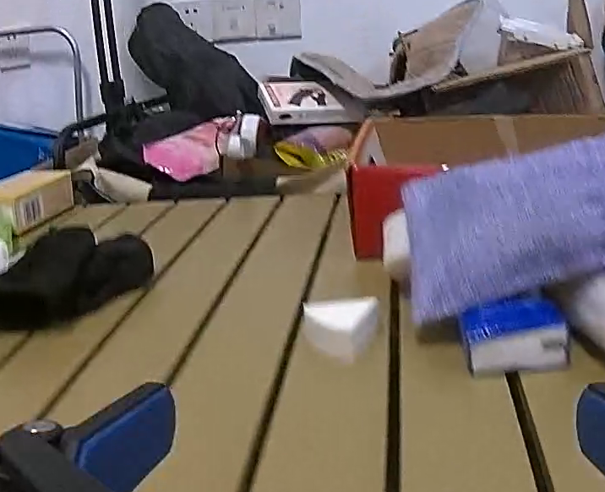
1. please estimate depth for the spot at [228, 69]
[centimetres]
Depth: 109.5 cm.
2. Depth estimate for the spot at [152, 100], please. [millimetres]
About 1078 mm.
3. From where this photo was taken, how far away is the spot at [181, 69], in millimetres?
Estimated at 1090 mm.
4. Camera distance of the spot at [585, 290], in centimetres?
Somewhere near 30.2 cm.
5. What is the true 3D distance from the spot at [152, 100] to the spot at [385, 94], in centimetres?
roughly 49.6 cm
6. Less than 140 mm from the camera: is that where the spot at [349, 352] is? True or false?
False.
